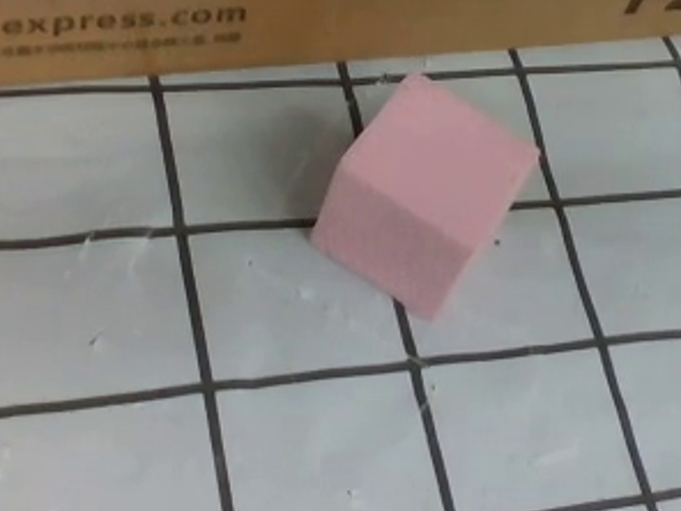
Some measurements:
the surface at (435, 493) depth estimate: 0.313 meters
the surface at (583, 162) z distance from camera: 0.368 meters
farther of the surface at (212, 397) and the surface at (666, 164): the surface at (666, 164)
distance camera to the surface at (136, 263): 0.327 meters
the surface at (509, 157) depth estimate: 0.318 meters
